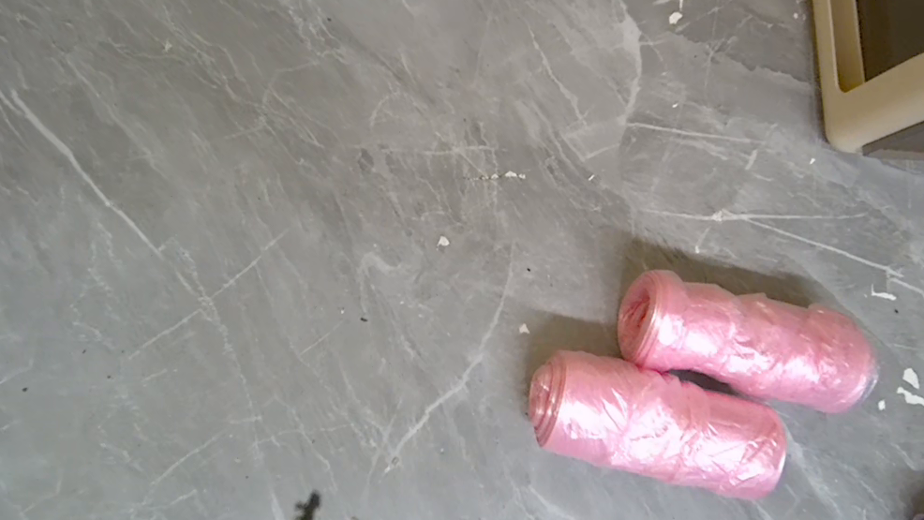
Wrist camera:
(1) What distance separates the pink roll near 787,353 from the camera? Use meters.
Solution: Approximately 0.257 meters.
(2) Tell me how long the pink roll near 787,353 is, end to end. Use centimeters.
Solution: I'd guess 10.6 centimeters.
